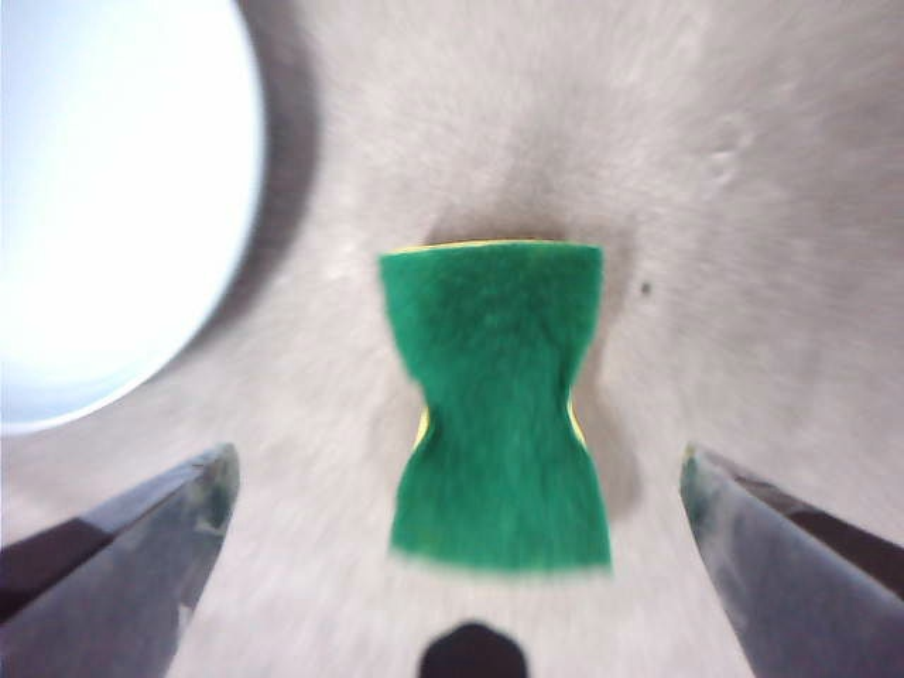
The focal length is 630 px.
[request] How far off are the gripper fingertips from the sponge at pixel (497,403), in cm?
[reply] 6.4 cm
